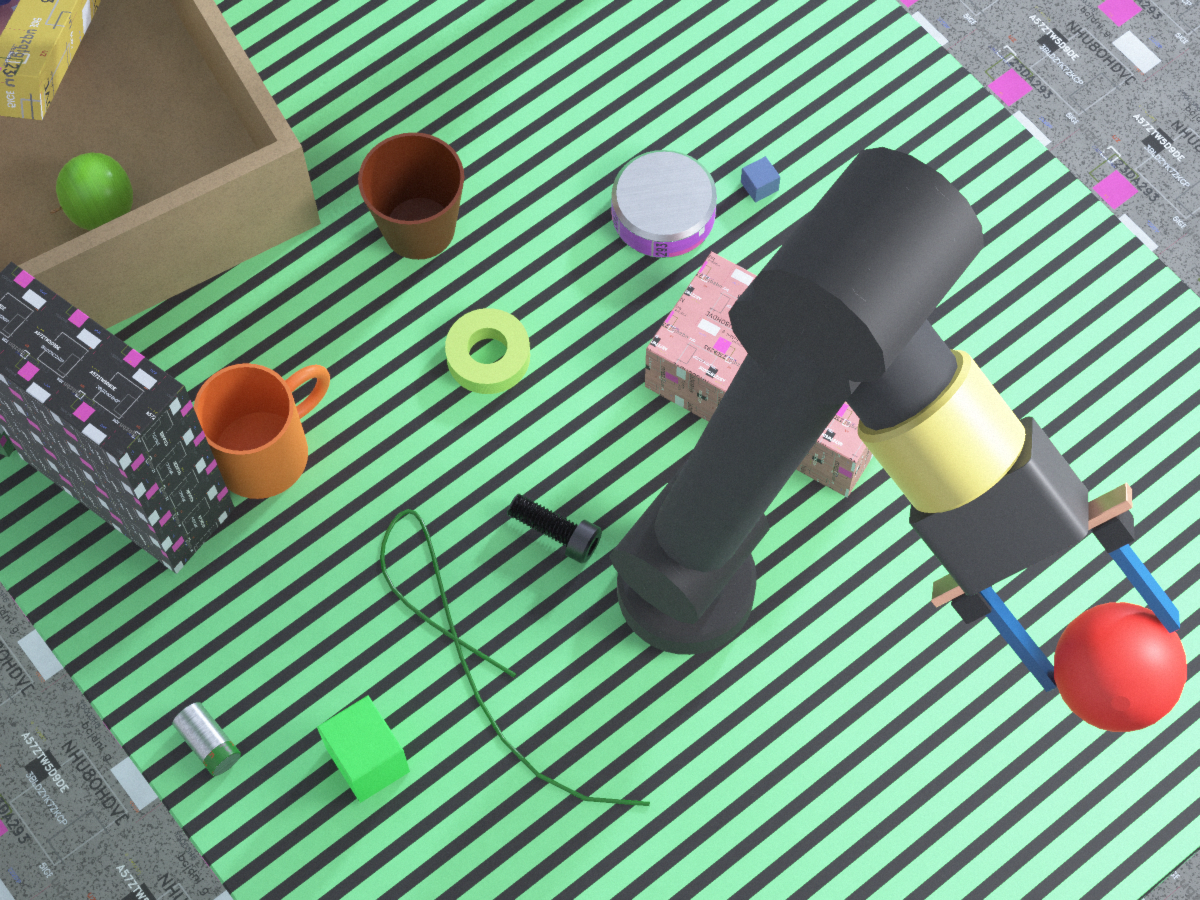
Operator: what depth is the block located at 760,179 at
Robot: 1.8 meters.
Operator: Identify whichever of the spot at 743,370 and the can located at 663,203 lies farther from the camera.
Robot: The can located at 663,203.
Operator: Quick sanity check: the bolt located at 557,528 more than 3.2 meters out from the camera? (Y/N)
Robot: N.
